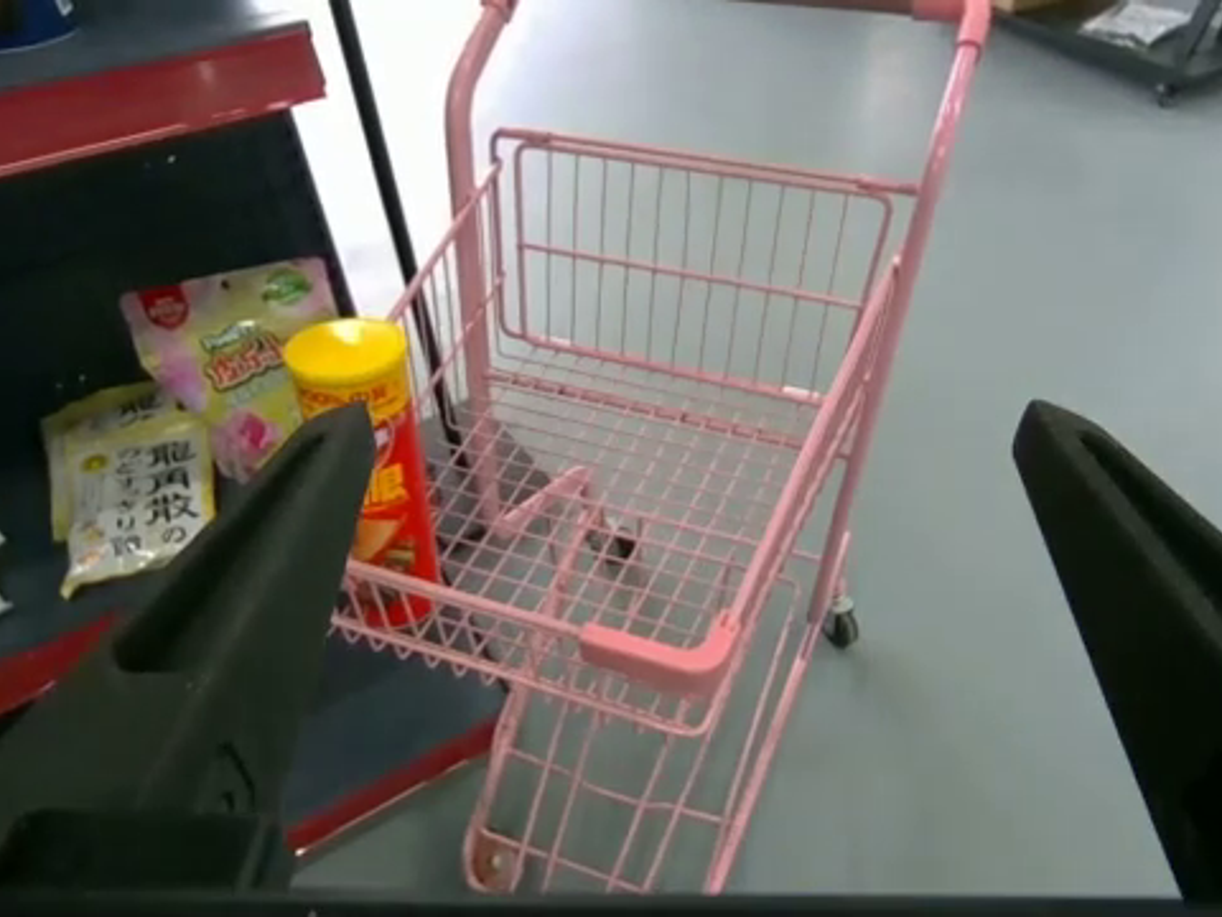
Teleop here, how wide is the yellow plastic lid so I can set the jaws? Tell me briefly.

A gripper closing on the yellow plastic lid needs an opening of about 67 millimeters.

